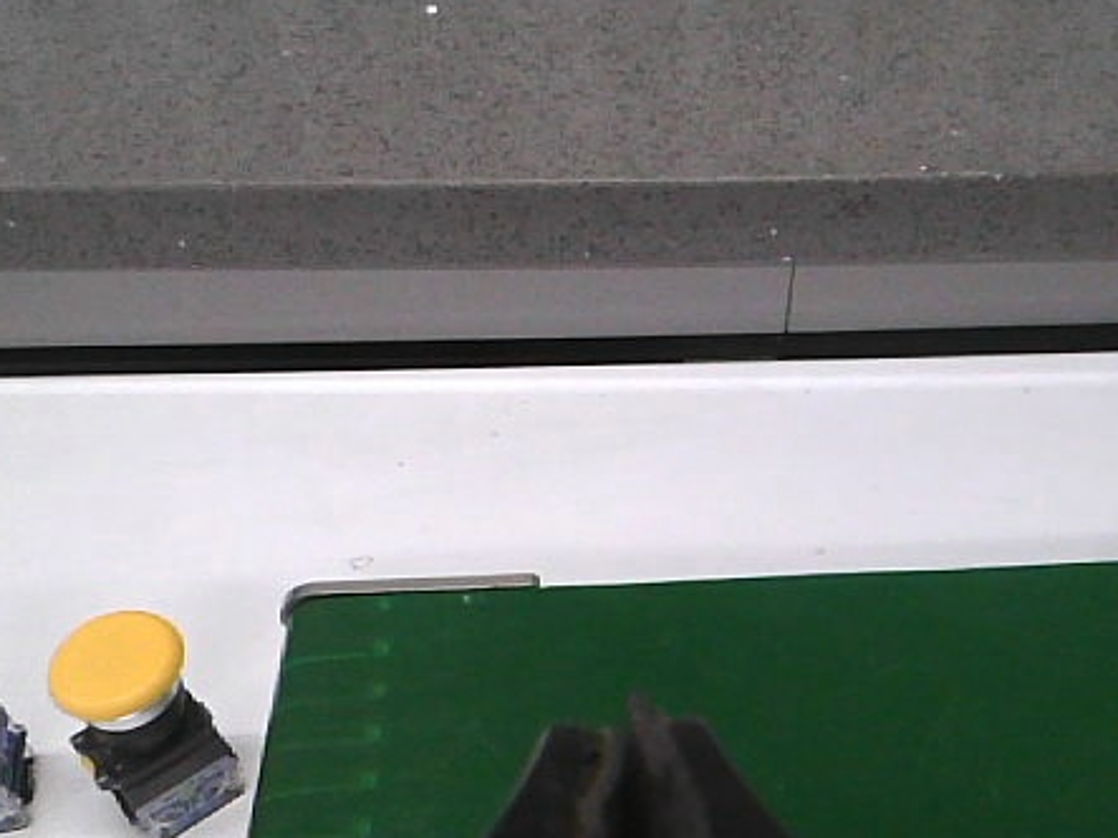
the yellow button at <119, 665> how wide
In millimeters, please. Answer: roughly 37 millimeters
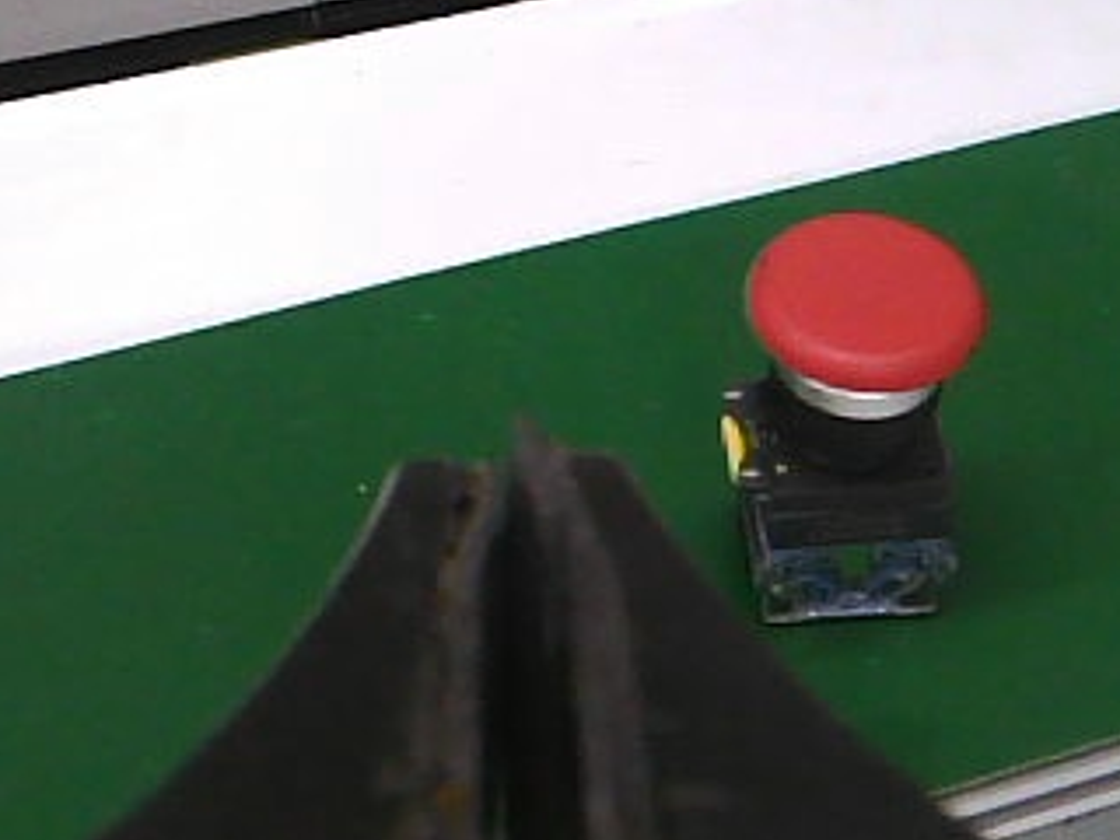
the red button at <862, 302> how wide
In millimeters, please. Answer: roughly 38 millimeters
